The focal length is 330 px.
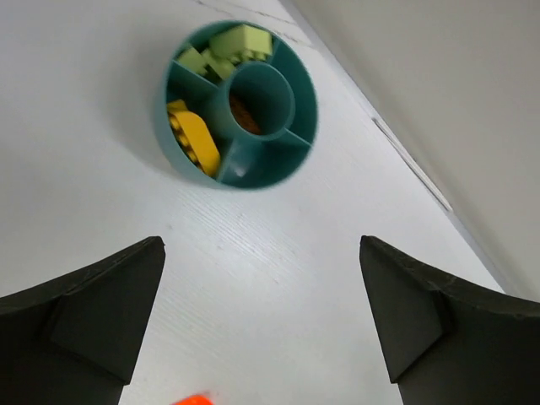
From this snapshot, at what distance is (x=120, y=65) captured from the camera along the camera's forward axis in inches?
12.88

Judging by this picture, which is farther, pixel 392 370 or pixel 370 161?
pixel 370 161

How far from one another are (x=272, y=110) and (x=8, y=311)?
0.884 ft

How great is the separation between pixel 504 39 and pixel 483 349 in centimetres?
37.3

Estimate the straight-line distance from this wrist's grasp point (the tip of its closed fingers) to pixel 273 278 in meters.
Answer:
0.279

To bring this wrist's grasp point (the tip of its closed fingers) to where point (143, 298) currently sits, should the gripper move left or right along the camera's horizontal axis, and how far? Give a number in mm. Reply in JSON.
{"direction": "left", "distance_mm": 45}

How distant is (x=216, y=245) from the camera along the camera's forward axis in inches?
15.02

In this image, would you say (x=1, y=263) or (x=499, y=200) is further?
(x=499, y=200)

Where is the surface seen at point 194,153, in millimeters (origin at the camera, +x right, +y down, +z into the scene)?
(-67, -45, 282)

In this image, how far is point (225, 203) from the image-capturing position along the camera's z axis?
0.385m

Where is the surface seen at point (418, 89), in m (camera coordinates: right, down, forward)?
(0.194, -0.156, 0.436)

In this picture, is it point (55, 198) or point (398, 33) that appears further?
point (398, 33)

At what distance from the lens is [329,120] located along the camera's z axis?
0.450 metres

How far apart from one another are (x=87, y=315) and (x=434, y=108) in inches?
18.64

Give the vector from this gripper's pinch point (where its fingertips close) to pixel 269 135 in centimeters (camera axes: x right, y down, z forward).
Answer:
(0.3, -7.7, 13.2)

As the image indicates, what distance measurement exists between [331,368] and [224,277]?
219 millimetres

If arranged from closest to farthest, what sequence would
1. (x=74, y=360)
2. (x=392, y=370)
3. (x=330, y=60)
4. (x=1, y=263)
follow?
(x=74, y=360) → (x=392, y=370) → (x=1, y=263) → (x=330, y=60)

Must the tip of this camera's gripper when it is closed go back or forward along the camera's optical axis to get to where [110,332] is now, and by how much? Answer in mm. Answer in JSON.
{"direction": "back", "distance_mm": 47}

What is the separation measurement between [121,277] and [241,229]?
285 mm

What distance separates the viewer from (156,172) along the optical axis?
34.7cm

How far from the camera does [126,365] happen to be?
0.114 metres

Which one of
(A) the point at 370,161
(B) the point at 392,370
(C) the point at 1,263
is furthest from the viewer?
(A) the point at 370,161

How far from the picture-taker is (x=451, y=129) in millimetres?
454

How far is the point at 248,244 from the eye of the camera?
400 millimetres

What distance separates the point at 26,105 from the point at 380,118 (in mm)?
448

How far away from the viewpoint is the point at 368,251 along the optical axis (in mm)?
137

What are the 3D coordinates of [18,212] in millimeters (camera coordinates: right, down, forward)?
(-228, 4, 293)
